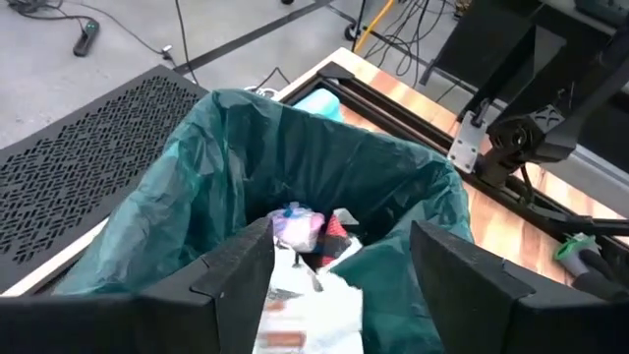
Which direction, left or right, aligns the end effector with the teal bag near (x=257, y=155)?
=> Left
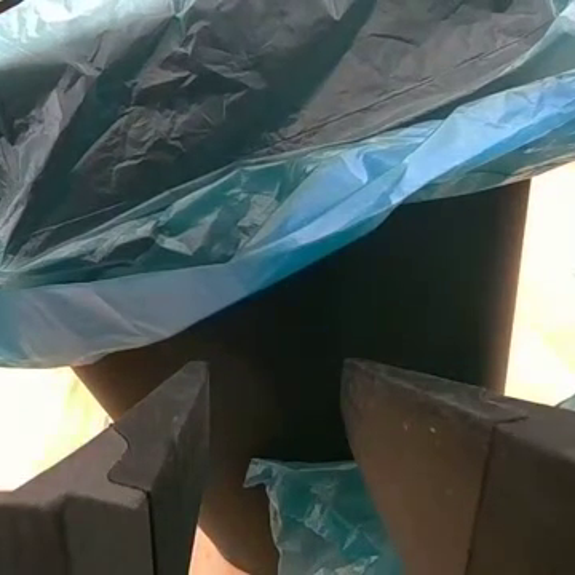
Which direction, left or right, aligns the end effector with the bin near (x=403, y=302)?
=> Right
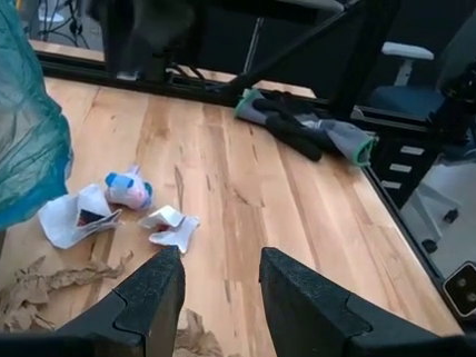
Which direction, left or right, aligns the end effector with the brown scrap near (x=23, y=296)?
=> Left
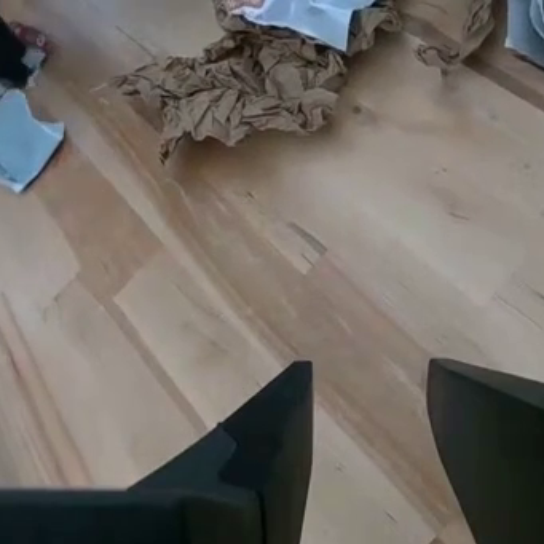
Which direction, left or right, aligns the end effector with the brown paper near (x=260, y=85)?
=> Left
